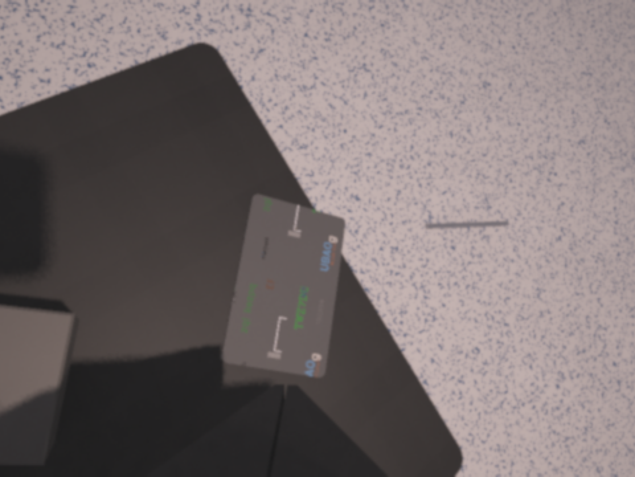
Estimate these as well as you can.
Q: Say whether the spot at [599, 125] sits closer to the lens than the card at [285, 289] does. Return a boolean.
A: false
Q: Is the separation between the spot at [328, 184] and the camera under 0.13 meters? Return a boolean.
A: false
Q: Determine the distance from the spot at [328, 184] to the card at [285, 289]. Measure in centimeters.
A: 6.5
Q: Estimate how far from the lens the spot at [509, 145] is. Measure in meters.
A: 0.346
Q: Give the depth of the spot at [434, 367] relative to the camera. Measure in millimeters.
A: 288
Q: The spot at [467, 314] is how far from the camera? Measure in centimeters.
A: 30.5
